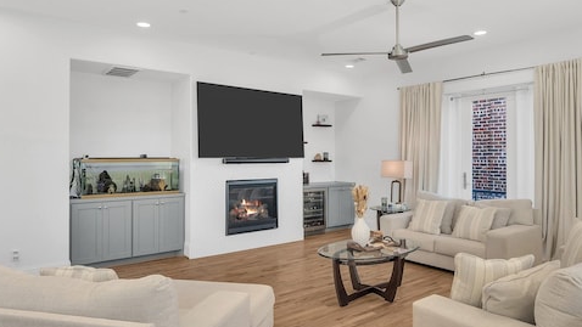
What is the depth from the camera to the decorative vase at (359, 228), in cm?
381.6
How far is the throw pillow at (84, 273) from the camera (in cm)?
188.4
